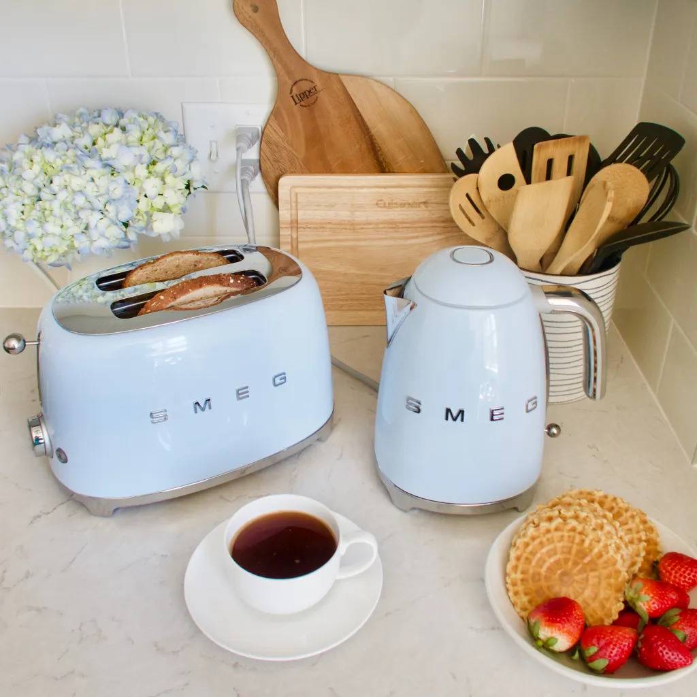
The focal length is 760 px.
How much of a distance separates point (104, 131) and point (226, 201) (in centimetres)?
22

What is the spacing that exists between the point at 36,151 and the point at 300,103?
1.11ft

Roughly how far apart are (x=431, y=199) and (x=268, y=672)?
648 mm

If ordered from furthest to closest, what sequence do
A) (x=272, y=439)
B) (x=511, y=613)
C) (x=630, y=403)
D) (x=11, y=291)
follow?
(x=11, y=291) → (x=630, y=403) → (x=272, y=439) → (x=511, y=613)

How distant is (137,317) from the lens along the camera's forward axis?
707 mm

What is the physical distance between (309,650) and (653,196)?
2.11 ft

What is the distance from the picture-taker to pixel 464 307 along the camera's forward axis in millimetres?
654

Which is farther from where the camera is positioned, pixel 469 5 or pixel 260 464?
pixel 469 5

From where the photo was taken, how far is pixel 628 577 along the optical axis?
640mm

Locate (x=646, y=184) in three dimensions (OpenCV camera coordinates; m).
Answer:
(0.33, -0.18, 0.84)

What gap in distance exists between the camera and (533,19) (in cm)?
96

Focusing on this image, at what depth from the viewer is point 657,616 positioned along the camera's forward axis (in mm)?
618

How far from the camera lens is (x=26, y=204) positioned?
0.90 metres

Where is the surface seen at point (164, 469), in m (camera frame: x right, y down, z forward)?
(-0.18, 0.12, 0.75)

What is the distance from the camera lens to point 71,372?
684mm

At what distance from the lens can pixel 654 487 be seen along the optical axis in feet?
2.68

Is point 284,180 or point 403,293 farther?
point 284,180

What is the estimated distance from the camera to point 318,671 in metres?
0.63

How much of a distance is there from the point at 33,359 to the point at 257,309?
17.6 inches

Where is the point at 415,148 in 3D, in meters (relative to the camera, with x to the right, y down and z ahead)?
(0.09, -0.28, 1.04)

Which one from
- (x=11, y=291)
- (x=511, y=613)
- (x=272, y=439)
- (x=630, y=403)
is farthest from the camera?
(x=11, y=291)

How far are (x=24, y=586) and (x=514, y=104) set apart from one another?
83 cm

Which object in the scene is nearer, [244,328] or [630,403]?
[244,328]
